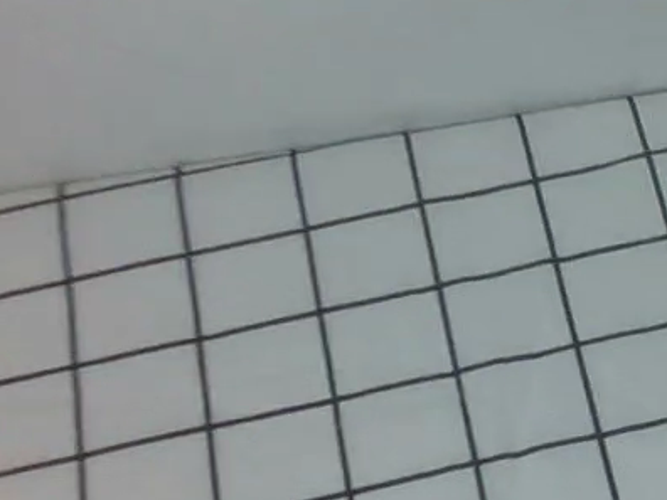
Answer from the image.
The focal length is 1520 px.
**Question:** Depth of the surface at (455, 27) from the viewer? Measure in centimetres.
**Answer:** about 60.3 cm

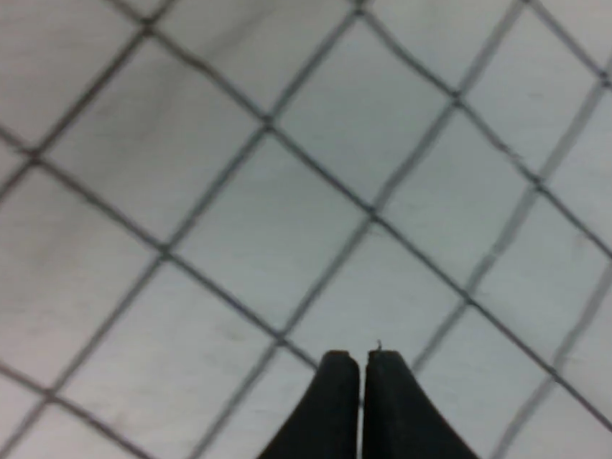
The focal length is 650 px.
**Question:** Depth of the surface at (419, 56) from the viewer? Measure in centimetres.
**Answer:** about 21.1 cm

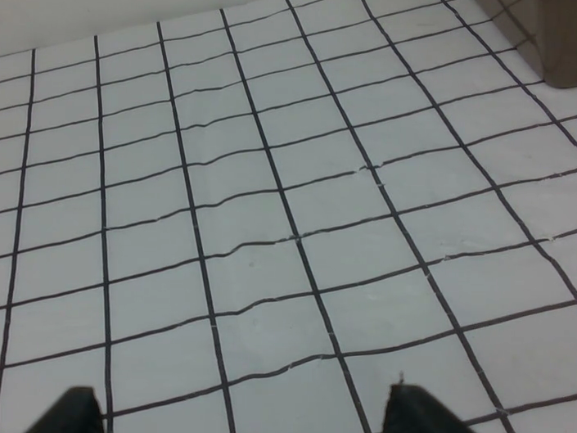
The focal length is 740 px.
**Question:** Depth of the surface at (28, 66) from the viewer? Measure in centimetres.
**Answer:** about 53.1 cm

